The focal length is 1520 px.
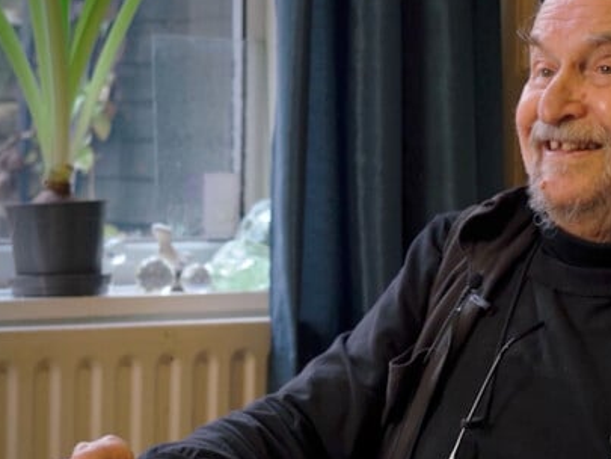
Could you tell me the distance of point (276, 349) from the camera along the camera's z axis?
2668mm

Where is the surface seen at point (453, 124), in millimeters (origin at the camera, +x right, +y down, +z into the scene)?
(273, -194, 2804)

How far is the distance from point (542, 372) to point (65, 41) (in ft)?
3.92

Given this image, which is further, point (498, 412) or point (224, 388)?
point (224, 388)

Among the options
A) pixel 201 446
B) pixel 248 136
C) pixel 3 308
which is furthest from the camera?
pixel 248 136

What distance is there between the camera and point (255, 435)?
5.86 ft

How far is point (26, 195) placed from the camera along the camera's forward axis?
282cm

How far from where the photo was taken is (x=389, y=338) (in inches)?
76.2

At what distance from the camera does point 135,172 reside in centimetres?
300

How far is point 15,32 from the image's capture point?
9.12ft

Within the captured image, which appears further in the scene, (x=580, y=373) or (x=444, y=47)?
(x=444, y=47)

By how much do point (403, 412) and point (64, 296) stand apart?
33.0 inches

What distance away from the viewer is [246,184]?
10.3 feet

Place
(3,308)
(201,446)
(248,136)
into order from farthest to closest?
(248,136), (3,308), (201,446)

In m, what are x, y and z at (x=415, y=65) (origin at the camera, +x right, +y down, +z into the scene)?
(0.21, -0.31, 2.83)

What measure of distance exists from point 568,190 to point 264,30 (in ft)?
4.67

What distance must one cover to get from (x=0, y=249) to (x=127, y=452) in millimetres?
1312

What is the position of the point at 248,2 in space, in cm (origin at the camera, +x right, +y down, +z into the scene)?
(-12, -46, 312)

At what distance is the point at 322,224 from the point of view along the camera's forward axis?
107 inches

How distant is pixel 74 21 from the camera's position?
286cm

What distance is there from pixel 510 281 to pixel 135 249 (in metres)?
1.21

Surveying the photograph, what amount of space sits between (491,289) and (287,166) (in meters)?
0.81

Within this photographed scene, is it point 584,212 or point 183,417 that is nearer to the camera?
point 584,212
